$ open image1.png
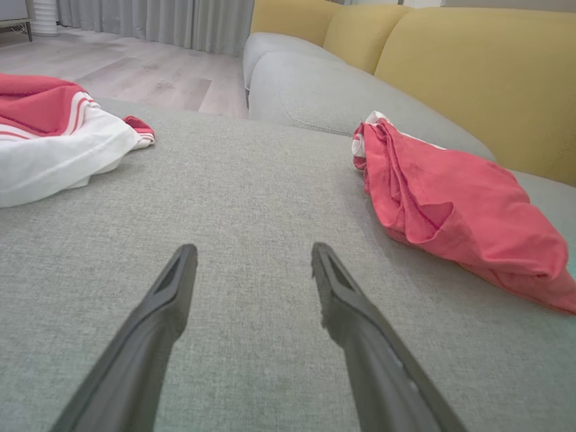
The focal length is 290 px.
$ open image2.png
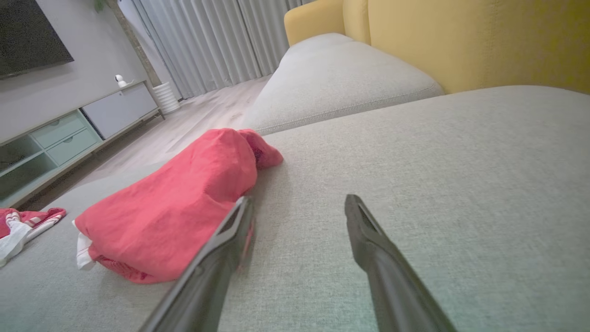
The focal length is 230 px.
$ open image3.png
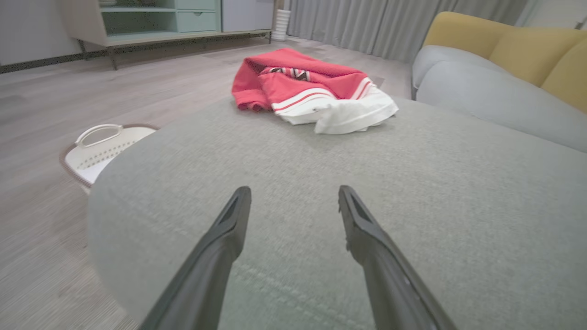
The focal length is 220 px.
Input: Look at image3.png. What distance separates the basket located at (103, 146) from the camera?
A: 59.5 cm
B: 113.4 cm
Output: A
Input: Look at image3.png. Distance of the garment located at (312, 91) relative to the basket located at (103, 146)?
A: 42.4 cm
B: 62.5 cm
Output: B
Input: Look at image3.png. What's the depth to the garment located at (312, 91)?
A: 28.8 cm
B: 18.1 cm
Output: A
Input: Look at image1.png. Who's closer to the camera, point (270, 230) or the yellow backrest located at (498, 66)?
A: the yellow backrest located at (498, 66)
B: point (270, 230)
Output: B
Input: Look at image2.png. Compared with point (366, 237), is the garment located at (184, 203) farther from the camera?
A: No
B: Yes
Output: B
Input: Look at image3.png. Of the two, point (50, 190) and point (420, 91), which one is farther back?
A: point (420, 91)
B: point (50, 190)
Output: A
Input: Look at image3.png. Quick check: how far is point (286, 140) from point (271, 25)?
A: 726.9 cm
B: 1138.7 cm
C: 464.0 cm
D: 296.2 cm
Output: D
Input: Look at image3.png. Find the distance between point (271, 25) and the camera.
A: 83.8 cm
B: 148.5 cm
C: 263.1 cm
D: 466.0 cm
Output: C
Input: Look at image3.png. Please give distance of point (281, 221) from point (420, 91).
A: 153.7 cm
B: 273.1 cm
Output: A
